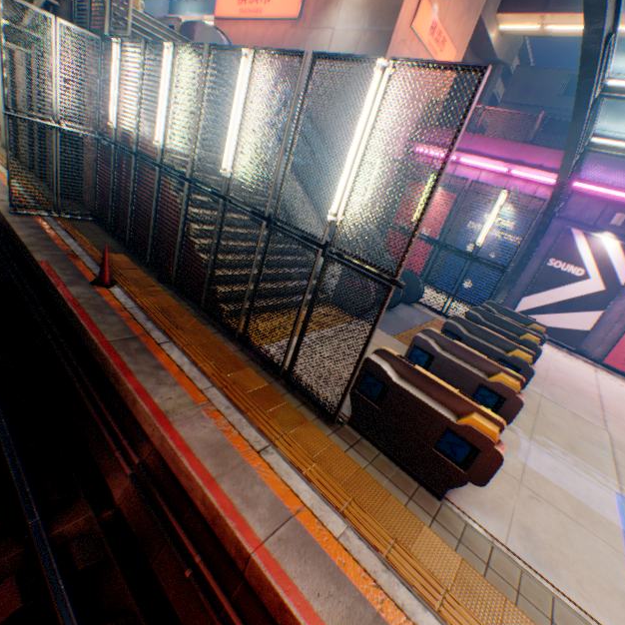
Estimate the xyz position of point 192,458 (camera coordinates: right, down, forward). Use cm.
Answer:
(-146, 177, 385)

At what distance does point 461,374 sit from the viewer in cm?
593

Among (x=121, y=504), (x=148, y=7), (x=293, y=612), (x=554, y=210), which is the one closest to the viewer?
(x=293, y=612)

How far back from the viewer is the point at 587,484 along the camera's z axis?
5.72 meters

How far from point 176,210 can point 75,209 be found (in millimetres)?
5689

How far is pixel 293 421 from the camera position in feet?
16.1

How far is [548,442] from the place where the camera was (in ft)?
21.6

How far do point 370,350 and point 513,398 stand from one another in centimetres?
320

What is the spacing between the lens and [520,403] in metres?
5.39

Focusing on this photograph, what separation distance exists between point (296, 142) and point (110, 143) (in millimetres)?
7473

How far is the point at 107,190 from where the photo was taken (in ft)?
33.0

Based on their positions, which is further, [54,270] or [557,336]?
[557,336]

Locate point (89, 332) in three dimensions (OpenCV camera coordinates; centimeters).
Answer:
(-376, 35, 537)

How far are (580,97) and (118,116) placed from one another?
10870mm

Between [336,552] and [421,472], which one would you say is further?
[421,472]

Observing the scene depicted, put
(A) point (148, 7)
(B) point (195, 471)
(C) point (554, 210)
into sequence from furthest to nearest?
(A) point (148, 7) → (C) point (554, 210) → (B) point (195, 471)

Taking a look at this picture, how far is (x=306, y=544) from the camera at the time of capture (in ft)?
11.0

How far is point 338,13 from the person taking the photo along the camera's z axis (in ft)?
44.1

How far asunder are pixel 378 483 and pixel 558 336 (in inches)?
517

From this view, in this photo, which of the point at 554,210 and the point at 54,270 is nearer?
the point at 54,270

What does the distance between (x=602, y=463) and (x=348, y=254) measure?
695cm

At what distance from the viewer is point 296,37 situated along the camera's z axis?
14.9 metres

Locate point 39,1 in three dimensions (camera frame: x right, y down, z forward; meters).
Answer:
(-7.47, -8.50, 8.76)
